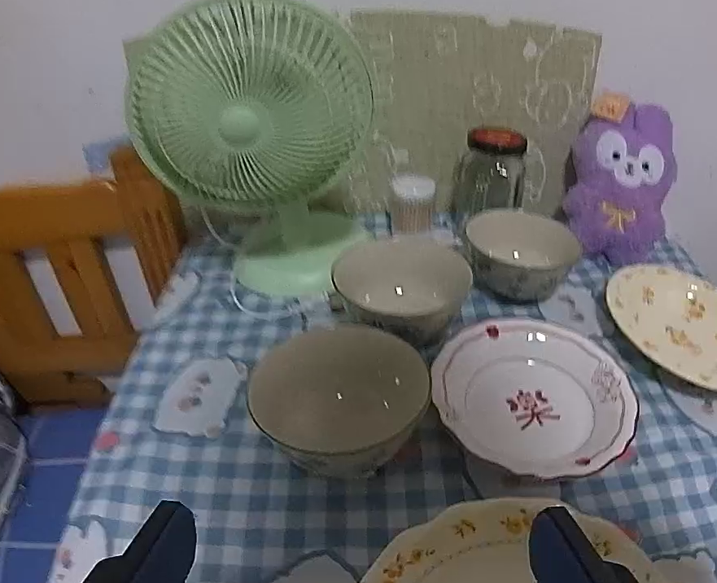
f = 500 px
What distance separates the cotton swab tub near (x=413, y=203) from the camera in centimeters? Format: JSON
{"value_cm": 60.0}

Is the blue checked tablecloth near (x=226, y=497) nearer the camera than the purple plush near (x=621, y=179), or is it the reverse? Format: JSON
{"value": "blue checked tablecloth"}

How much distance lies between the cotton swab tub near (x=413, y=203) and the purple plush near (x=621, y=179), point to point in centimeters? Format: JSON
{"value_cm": 26.2}

